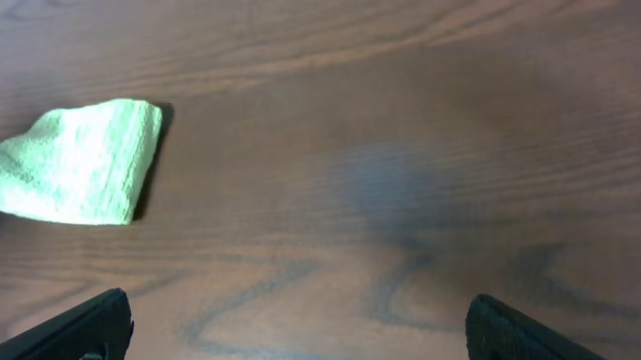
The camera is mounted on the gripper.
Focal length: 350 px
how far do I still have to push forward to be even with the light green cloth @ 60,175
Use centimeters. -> Roughly 21.3 cm.
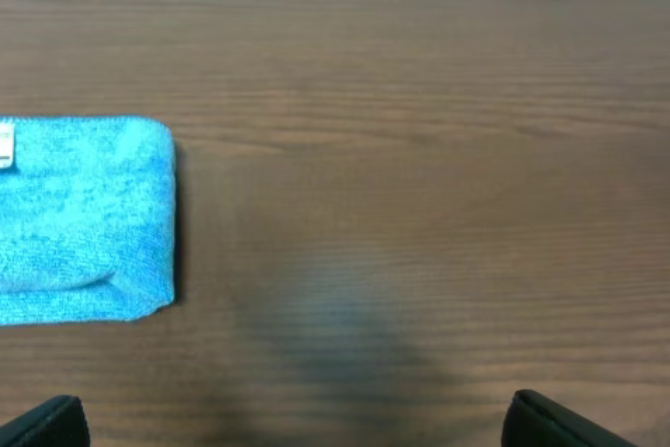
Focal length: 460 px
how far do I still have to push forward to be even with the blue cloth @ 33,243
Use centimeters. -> Roughly 12.1 cm.
